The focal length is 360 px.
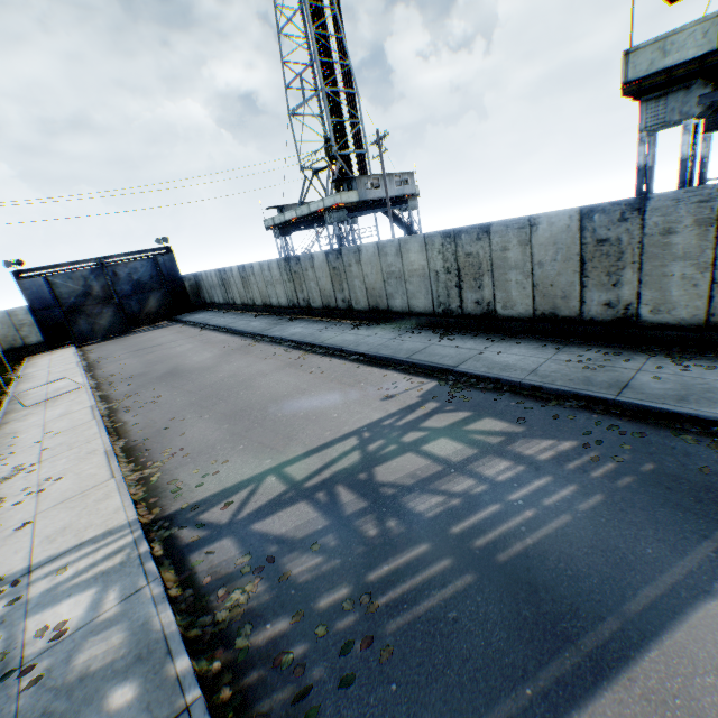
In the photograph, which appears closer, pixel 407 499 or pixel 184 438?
pixel 407 499

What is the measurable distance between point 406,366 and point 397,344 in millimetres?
1734

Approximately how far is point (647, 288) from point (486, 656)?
8.55m

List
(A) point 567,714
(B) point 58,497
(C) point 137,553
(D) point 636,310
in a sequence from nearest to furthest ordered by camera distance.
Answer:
(A) point 567,714, (C) point 137,553, (B) point 58,497, (D) point 636,310

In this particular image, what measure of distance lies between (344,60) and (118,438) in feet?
115

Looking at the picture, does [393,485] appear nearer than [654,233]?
Yes

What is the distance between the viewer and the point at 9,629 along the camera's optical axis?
4594 mm

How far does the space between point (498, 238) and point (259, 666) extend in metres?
10.9

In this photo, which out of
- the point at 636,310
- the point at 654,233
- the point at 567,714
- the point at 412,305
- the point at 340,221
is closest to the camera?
the point at 567,714

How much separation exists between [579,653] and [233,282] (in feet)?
90.3

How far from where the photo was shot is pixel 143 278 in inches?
1235

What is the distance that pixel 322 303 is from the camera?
1883 centimetres

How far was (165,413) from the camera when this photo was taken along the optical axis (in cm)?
1121

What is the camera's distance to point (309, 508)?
233 inches

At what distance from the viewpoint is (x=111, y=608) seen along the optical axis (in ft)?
15.1

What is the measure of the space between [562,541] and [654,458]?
2.35 meters

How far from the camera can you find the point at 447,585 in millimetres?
4242

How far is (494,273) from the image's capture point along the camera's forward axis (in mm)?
11016

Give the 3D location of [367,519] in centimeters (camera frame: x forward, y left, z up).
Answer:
(545, -13, -244)

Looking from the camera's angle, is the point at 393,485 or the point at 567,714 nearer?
the point at 567,714

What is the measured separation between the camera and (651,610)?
3588 millimetres

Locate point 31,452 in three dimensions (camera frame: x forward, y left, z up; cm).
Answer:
(983, 895, -256)

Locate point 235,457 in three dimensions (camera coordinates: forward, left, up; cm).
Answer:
(792, 274, -217)
